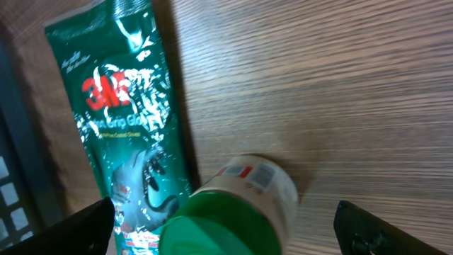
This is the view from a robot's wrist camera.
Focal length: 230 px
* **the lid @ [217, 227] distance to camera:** 106 mm.
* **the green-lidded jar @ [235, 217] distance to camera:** 110 mm.
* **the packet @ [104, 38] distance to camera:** 197 mm.
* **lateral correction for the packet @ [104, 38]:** Left.
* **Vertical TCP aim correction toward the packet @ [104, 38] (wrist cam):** Up.
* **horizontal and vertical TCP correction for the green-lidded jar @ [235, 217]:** Right by 5 mm and down by 14 mm.
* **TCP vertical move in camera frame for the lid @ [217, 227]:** Down.
